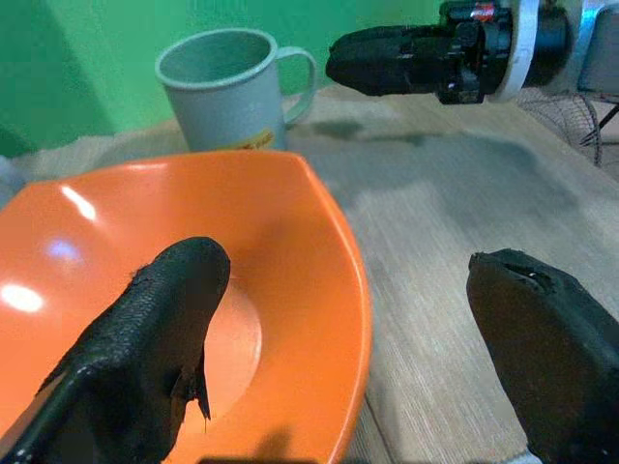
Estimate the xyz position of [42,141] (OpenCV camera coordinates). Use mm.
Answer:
(-239, -83, 346)

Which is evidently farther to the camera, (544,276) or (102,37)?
(102,37)

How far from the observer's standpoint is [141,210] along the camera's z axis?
22.4cm

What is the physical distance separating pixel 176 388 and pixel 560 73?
0.879 feet

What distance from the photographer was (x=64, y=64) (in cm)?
30.9

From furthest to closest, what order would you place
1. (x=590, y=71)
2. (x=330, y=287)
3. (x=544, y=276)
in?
1. (x=590, y=71)
2. (x=330, y=287)
3. (x=544, y=276)

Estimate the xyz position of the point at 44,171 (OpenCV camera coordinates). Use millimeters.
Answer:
(-227, -54, 332)

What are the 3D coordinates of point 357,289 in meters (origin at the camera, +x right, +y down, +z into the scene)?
(0.018, 0.022, 0.156)

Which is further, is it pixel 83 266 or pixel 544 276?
pixel 83 266

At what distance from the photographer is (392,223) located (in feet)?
0.859

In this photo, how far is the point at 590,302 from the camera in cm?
7.1

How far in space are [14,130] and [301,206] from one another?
0.294 meters

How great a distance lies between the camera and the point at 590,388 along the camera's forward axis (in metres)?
0.062

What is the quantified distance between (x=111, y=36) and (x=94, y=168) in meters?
0.106

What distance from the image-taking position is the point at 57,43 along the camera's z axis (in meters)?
0.297

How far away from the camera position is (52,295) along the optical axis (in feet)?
0.668

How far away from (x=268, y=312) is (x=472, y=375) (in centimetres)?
10.6

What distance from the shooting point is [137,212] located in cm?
22.4

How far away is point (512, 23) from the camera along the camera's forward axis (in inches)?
8.59

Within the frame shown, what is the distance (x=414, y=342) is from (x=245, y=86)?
18.6 cm

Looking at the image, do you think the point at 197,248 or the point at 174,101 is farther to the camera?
the point at 174,101

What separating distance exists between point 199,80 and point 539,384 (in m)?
0.297

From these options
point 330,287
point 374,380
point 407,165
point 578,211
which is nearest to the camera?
point 330,287
